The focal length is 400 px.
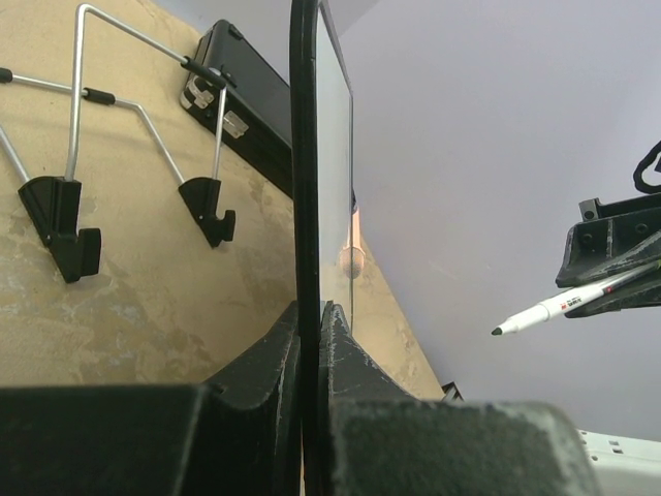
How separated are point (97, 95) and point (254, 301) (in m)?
0.240

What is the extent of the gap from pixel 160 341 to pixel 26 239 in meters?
0.109

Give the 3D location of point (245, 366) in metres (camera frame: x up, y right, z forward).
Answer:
(-0.024, -0.020, 0.085)

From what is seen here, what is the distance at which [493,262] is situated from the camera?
70.7 cm

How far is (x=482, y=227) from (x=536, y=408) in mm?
722

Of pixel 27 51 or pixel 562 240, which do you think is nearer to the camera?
pixel 27 51

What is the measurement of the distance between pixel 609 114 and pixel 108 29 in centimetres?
71.0

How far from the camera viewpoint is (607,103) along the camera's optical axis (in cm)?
62.9

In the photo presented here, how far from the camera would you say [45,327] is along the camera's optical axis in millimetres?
237

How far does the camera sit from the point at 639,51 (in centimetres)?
60.9

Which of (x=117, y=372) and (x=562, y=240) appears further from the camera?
(x=562, y=240)

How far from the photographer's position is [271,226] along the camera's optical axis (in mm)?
514

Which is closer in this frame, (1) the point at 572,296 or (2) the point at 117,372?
(1) the point at 572,296

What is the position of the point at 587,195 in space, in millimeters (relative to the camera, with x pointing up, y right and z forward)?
(89, 403, 642)

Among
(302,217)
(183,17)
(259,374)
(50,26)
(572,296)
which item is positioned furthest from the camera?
(183,17)

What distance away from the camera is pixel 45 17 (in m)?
0.374

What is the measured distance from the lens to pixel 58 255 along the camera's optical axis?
256mm

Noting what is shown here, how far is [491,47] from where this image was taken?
70.5 centimetres

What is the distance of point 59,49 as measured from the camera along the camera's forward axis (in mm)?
366

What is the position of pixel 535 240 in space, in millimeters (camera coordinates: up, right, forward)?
(19, 335, 677)

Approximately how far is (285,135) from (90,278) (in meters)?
0.337

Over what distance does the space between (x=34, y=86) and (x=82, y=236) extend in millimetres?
164

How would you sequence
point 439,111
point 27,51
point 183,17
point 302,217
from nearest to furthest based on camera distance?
point 302,217
point 27,51
point 183,17
point 439,111
